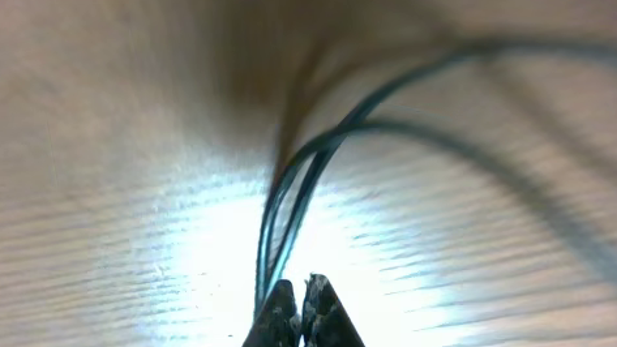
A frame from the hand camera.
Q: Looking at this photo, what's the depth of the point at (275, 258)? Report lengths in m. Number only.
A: 0.158
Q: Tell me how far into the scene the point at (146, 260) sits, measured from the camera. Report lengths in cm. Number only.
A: 15.7
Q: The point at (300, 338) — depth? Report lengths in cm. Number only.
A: 6.8
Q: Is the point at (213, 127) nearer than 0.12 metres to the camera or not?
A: No.
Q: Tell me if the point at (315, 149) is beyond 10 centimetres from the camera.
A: Yes.
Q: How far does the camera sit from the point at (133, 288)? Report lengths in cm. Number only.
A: 16.0
